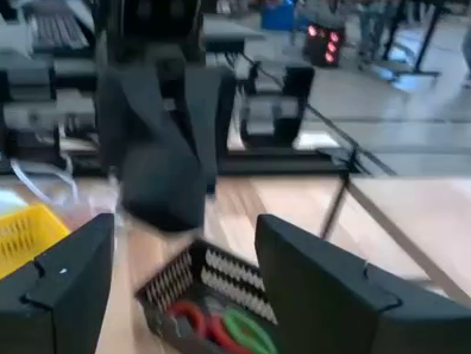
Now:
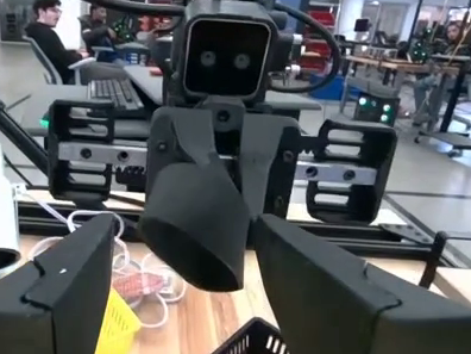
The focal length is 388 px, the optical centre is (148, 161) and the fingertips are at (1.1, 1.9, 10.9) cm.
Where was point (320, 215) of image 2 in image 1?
[252, 141]
